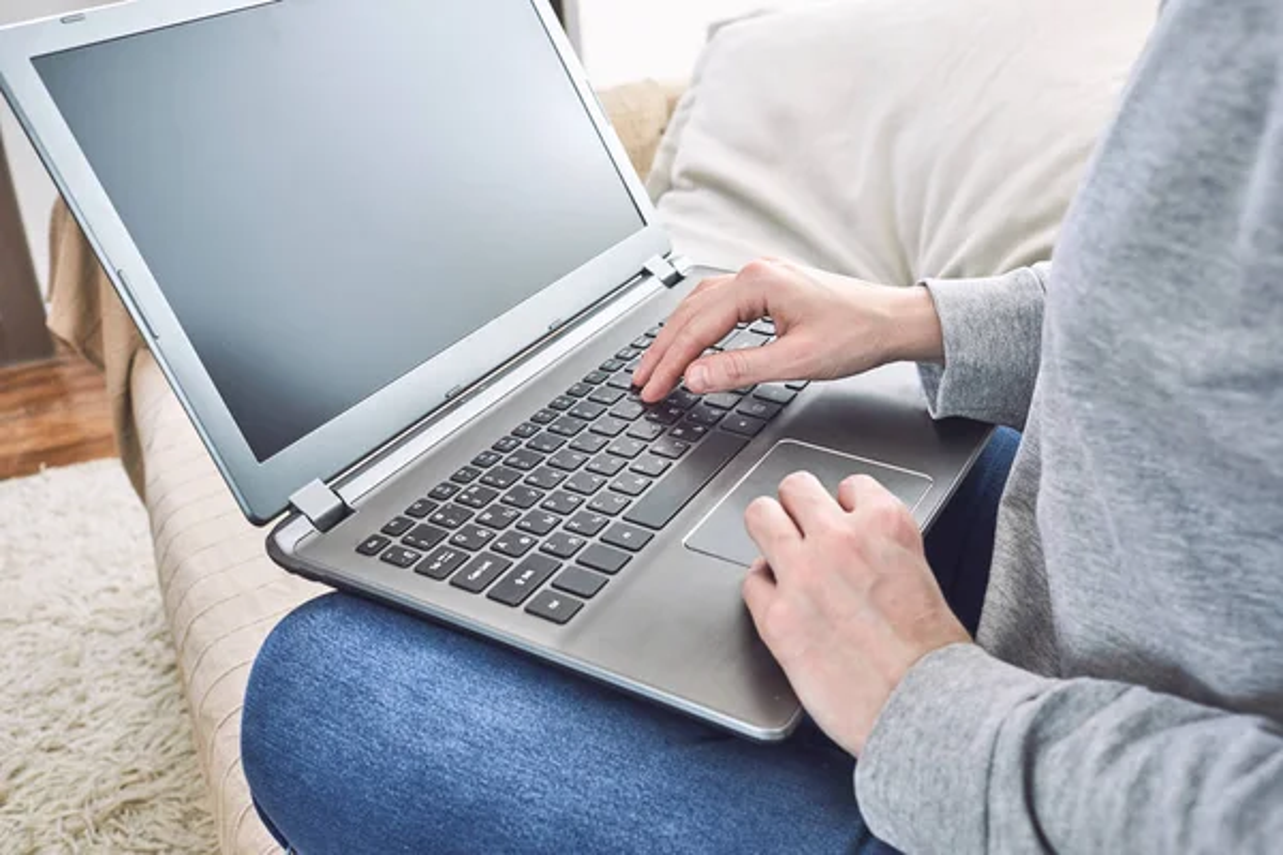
Estimate how far from the lens the sweater sleeve at (988, 347) is.
A. 552 millimetres
B. 1061 millimetres
C. 287 millimetres
D. 2042 millimetres
Answer: B.
If I'm looking through this camera, how far away is the spacebar key at (685, 479)?
A. 1033 millimetres
B. 1683 millimetres
Answer: A.
Based on this photo, what's the distance between the sweater sleeve at (988, 347) and the spot at (430, 680)?
A. 235 millimetres
B. 389 millimetres
Answer: B.
I need to know: is the laptop keyboard at (580, 486) over 740 millimetres from the camera?
A. No
B. Yes
Answer: B.
camera distance: the spot at (441, 103) less than the spot at (1232, 26)?
A. Yes
B. No
Answer: B.
Need depth of the spot at (430, 680) from the camera.
A. 1756 millimetres
B. 930 millimetres
Answer: B.
Estimate the camera's range to the spot at (636, 426).
A. 652 millimetres
B. 387 millimetres
C. 230 millimetres
D. 1097 millimetres
Answer: D.
